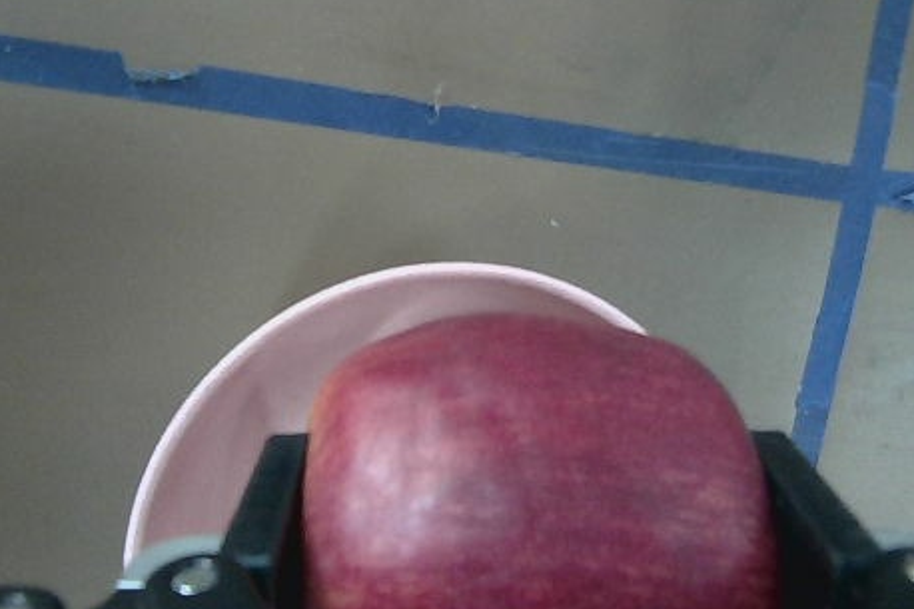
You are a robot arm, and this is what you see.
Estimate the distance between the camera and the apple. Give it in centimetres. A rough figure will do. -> 12 cm
